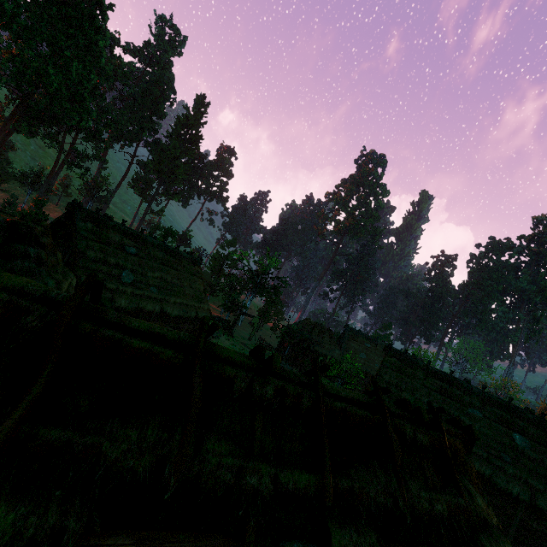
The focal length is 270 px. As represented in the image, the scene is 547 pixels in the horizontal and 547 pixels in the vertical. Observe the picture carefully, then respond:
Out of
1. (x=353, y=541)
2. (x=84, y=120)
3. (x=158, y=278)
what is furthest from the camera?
(x=84, y=120)

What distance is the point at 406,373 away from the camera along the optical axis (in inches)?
896

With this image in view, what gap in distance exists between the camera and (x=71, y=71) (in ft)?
101

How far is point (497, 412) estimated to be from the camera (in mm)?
20047

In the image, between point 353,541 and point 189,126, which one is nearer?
point 353,541

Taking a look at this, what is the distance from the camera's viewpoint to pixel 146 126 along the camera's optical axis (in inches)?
1924

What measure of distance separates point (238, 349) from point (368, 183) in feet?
199

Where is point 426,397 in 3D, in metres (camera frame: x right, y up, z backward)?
(11.77, -9.53, -21.09)

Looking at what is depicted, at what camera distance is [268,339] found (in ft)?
161

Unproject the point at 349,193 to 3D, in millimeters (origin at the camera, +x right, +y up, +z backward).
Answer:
(20898, 22078, -75562)

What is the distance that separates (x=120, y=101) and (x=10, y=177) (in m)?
27.9

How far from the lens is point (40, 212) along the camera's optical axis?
27.2 m

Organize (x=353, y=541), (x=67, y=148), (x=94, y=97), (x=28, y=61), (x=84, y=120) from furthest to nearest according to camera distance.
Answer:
(x=67, y=148) > (x=94, y=97) > (x=84, y=120) > (x=28, y=61) > (x=353, y=541)

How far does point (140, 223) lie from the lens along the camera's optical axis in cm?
5681

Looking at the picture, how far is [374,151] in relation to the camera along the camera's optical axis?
74.5 metres

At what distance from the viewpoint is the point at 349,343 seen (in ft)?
137

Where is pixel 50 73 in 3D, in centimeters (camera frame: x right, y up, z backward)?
(-2353, 2118, -2891)

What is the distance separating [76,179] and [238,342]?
191 feet

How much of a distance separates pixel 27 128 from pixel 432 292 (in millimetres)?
85182

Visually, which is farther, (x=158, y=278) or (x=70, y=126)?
(x=70, y=126)

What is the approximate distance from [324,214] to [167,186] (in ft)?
138

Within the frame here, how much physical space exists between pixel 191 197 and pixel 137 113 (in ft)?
59.6
